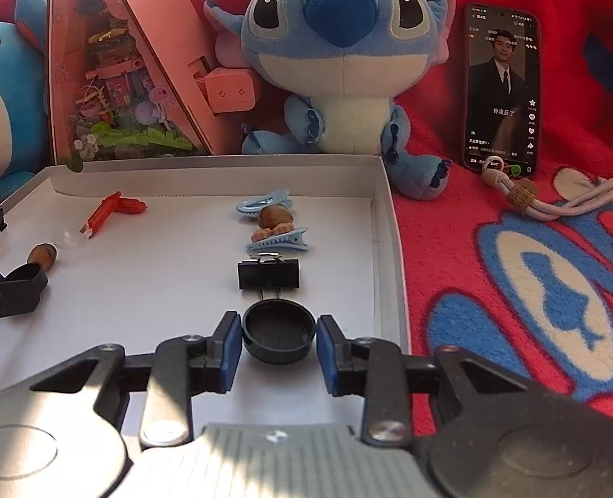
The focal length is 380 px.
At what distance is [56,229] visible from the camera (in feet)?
0.85

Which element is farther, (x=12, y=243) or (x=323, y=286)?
(x=12, y=243)

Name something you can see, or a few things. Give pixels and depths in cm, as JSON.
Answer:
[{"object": "black binder clip", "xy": [268, 273], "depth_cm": 20.3}]

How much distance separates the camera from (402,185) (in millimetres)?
276

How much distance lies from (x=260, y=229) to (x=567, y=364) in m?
0.19

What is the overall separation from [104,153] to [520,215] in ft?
1.14

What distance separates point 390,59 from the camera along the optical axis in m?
0.23

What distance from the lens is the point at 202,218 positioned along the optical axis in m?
0.27

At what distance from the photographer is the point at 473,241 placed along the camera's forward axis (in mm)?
232

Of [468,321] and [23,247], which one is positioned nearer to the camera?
[468,321]

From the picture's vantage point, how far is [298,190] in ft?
0.91

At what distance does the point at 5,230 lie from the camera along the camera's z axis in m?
0.25

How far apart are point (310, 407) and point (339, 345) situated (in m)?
0.06

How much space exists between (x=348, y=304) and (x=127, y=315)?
122mm

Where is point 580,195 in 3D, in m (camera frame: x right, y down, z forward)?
(0.229, -0.040, 0.256)

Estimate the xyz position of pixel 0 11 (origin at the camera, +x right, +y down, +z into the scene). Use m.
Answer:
(-0.311, -0.243, 0.239)

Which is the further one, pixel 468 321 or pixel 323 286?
pixel 323 286

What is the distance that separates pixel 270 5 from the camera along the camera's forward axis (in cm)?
22.2
